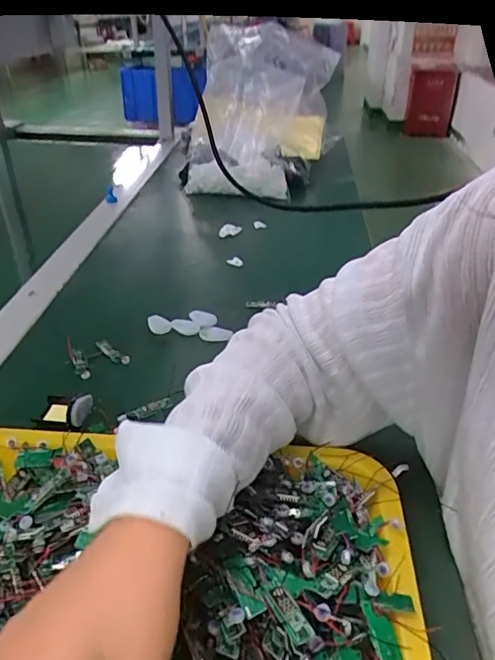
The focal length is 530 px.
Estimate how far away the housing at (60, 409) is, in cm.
45.4
